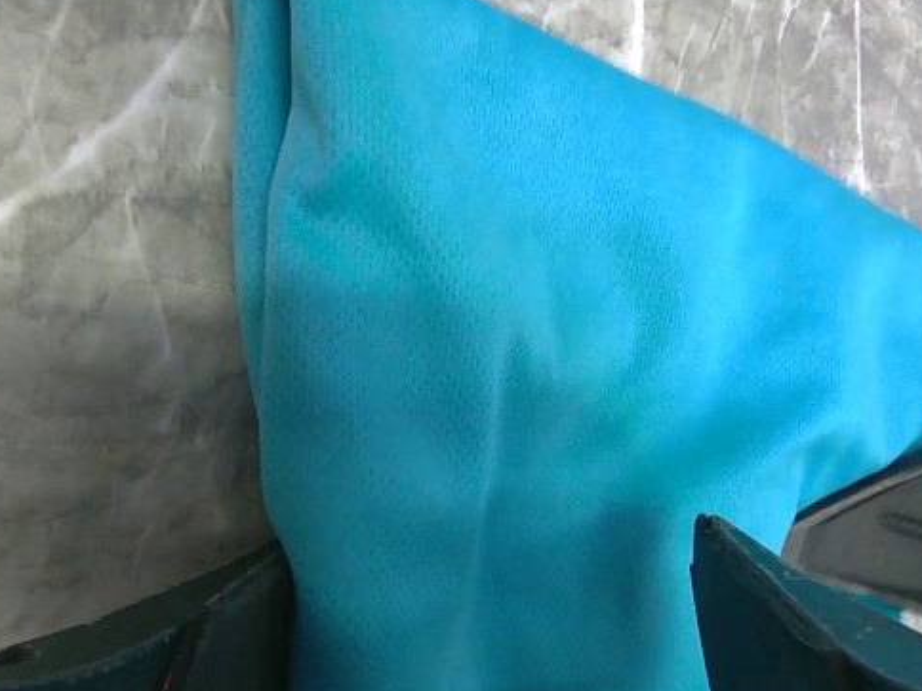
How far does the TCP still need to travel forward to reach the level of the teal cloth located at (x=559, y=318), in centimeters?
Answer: 3.3 cm
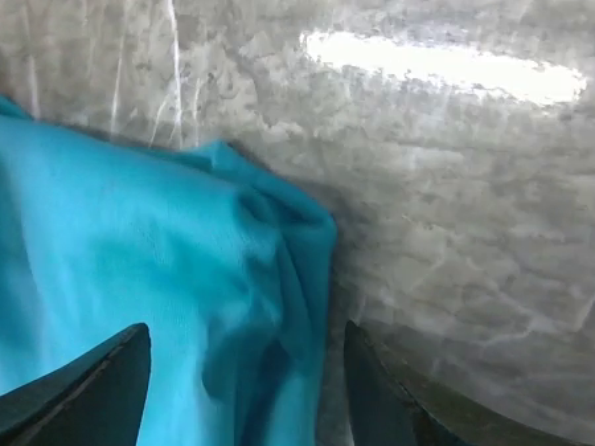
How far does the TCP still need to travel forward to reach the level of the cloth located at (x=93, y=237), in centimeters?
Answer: 4.1 cm
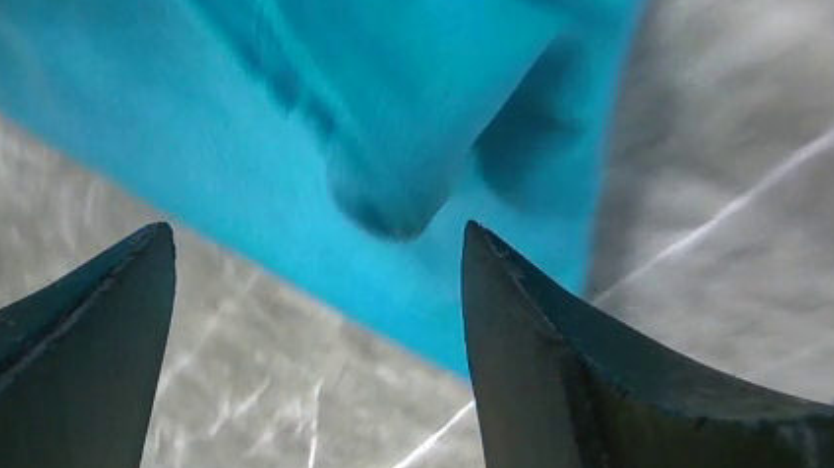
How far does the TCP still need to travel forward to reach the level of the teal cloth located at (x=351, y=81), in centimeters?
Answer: 1.7 cm
